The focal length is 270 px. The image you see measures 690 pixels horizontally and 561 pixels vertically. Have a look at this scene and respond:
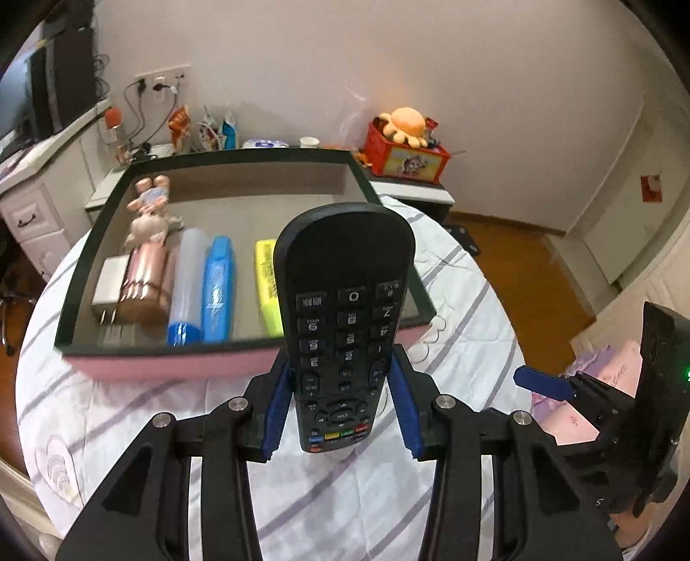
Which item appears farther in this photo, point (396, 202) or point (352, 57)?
point (352, 57)

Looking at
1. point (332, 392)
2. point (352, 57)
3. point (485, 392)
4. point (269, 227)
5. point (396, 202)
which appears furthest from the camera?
point (352, 57)

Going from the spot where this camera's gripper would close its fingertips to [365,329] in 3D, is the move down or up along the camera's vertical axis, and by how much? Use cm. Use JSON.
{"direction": "up", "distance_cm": 2.0}

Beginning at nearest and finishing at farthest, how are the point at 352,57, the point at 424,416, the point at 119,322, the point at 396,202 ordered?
the point at 424,416
the point at 119,322
the point at 396,202
the point at 352,57

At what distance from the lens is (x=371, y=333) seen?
89 millimetres

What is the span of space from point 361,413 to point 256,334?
0.12 metres

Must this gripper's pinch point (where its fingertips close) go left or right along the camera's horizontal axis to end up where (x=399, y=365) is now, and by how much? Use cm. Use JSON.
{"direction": "right", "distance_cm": 2.3}

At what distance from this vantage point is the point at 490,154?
4.093 feet

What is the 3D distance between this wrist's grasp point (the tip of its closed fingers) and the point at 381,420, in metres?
0.09

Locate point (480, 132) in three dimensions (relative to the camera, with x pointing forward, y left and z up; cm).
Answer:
(111.4, -76.7, 82.2)

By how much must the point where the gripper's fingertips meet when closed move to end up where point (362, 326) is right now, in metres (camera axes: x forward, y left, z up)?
(-0.045, -0.008, 0.021)

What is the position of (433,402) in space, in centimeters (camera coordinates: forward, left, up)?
(7.4, -3.0, -3.7)

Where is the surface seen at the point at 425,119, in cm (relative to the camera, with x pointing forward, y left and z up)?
(101.5, -40.4, 76.4)

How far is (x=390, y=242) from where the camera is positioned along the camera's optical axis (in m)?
0.07

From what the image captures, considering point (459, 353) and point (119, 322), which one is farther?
point (459, 353)

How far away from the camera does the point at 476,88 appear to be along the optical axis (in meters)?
0.90

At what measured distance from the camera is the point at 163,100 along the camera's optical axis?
2.204 ft

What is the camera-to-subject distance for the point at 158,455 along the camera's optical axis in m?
0.05

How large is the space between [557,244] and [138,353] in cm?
312.5

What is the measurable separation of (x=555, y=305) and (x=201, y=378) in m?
2.10

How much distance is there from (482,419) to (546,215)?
2626 millimetres

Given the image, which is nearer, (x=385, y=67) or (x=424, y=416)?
(x=424, y=416)

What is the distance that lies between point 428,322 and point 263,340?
11.2 centimetres

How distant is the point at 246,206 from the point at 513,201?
6.610 feet

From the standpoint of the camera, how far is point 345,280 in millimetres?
76

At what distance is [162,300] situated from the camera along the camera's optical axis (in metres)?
0.17

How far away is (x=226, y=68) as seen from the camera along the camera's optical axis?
2.226ft
